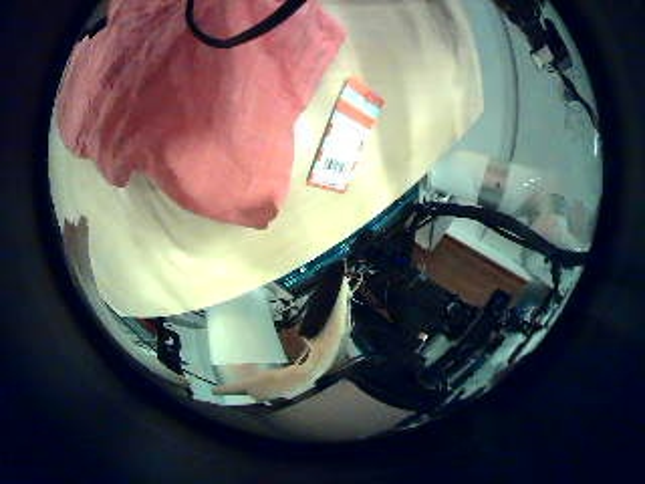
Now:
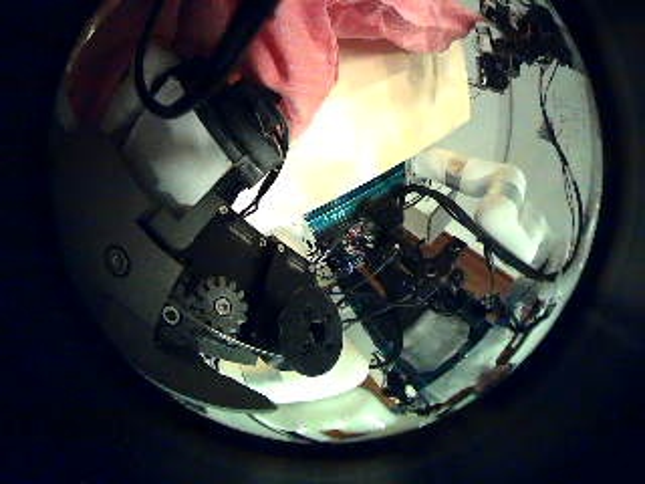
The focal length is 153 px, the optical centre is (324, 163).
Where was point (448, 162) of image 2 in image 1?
[484, 174]
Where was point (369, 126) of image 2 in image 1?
[376, 115]
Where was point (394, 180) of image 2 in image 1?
[404, 200]
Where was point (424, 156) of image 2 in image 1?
[446, 162]
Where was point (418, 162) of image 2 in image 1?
[437, 171]
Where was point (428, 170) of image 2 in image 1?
[453, 183]
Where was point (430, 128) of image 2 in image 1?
[453, 121]
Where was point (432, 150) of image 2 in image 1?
[456, 153]
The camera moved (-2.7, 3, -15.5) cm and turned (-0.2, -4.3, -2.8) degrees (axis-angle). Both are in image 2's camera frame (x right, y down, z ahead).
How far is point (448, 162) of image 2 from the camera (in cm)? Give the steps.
Match in image 1: (484, 174)
Lens distortion: too large to triangulate
Depth by eye ≈ 31.8 cm
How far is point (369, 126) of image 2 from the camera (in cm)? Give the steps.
Match in image 1: (376, 115)
Lens distortion: small
With the camera's turn undone = (376, 115) rotated by (0.2, 4.3, 2.8) degrees = (392, 116)
Parallax in x = 392 - 369 = 23 px
Pixels from centre = 392 - 324 = 68 px
Depth = (focal length · move right - pixels from centre · move ahead) / parallax = (153 · (-2.7) - 68 · (-15.5)) / 23 = (-413.1 - (-1054)) / 23 = 640.9 / 23 = 27.9 cm
